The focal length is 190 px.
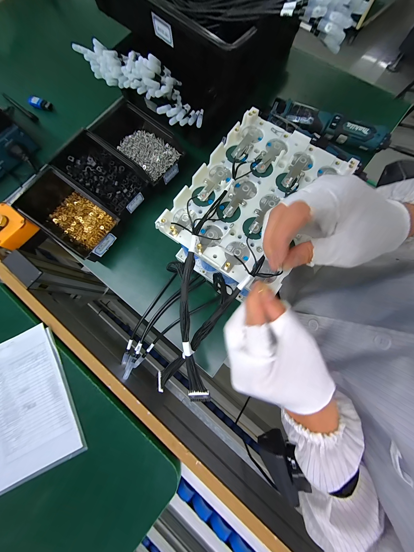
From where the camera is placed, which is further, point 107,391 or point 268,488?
point 268,488

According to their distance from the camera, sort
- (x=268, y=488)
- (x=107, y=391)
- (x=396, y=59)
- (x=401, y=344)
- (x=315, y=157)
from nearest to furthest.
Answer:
1. (x=401, y=344)
2. (x=315, y=157)
3. (x=107, y=391)
4. (x=268, y=488)
5. (x=396, y=59)

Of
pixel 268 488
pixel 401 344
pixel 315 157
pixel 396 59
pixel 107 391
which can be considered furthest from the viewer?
pixel 396 59

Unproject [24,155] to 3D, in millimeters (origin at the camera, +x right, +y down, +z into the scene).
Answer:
(-412, -273, 419)

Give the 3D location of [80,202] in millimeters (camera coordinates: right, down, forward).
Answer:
(-276, -161, 405)

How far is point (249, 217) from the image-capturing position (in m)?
0.251

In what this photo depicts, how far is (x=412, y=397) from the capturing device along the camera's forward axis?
6.49 inches

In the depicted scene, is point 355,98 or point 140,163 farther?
point 355,98

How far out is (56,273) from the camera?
394mm

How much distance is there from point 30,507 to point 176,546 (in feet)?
1.392

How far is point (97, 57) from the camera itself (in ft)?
1.137

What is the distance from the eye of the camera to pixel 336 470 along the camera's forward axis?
0.169 m

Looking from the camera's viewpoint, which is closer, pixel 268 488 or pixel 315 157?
pixel 315 157

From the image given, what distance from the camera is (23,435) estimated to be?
290 mm

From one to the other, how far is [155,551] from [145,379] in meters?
0.592

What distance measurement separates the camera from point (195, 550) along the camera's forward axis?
56.6 cm

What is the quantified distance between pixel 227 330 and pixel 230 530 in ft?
1.140

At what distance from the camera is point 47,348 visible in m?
0.319

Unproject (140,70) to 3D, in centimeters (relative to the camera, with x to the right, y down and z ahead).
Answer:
(-10.9, -33.8, 30.5)

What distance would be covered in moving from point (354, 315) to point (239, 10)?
0.542 metres

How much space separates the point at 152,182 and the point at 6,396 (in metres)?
0.457

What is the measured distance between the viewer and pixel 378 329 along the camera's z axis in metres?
0.236

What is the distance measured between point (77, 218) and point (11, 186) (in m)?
0.217
